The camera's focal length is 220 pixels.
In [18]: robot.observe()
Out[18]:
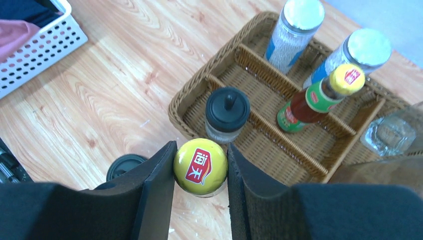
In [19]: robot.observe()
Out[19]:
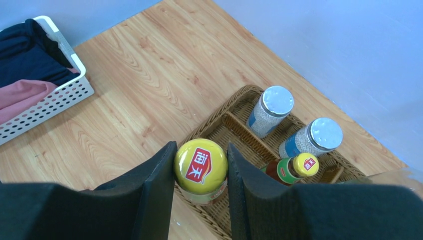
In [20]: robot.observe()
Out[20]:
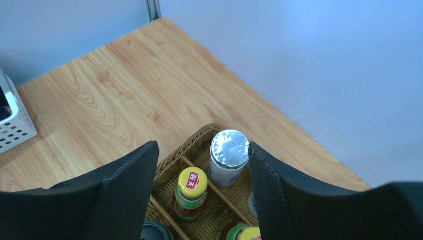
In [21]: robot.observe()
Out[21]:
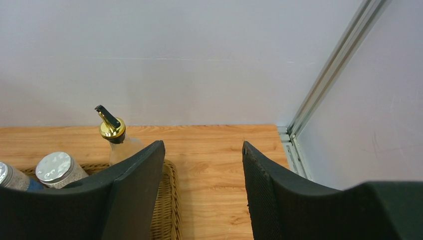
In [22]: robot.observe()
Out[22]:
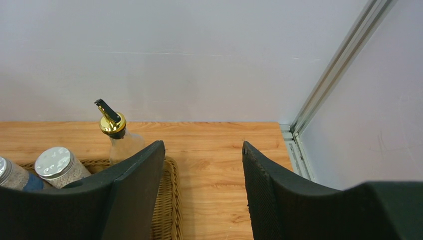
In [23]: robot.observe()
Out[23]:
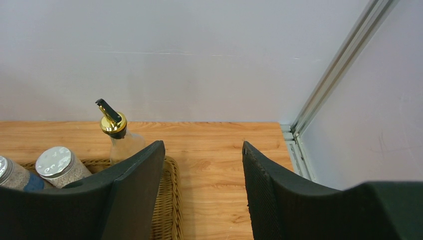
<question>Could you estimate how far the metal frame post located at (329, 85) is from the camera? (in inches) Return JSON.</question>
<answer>{"result_in": 20.8}</answer>
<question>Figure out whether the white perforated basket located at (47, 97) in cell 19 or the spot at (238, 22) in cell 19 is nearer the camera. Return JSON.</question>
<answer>{"result": "white perforated basket located at (47, 97) in cell 19"}</answer>
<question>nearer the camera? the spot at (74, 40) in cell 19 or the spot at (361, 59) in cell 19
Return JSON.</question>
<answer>{"result": "spot at (361, 59) in cell 19"}</answer>
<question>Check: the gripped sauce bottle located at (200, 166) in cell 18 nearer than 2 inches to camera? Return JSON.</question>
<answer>{"result": false}</answer>
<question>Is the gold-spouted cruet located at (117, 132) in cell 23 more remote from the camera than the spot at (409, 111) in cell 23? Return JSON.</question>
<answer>{"result": false}</answer>
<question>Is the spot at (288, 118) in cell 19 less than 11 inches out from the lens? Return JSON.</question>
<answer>{"result": false}</answer>
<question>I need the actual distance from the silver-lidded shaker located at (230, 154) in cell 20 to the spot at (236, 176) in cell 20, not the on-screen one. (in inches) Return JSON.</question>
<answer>{"result_in": 2.5}</answer>
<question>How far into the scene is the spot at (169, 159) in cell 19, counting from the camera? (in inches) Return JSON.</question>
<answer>{"result_in": 4.4}</answer>
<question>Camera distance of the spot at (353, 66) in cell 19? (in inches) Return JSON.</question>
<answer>{"result_in": 18.8}</answer>
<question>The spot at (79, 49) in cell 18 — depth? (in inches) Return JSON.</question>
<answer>{"result_in": 18.0}</answer>
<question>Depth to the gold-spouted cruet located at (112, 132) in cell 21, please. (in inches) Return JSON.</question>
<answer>{"result_in": 11.8}</answer>
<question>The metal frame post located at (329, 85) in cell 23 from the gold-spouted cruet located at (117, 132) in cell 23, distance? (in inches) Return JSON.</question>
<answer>{"result_in": 19.4}</answer>
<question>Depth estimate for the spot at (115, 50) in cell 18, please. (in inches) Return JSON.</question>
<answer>{"result_in": 18.0}</answer>
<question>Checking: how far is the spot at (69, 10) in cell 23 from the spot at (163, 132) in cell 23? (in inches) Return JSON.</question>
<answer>{"result_in": 13.8}</answer>
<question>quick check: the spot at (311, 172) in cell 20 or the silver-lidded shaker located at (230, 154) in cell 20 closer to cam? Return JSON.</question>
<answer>{"result": "silver-lidded shaker located at (230, 154) in cell 20"}</answer>
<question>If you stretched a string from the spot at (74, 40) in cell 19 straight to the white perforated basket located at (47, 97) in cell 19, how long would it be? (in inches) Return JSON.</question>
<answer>{"result_in": 10.2}</answer>
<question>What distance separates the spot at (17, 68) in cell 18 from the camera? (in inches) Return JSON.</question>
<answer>{"result_in": 15.6}</answer>
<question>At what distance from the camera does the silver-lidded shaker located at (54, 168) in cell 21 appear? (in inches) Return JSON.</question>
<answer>{"result_in": 14.7}</answer>
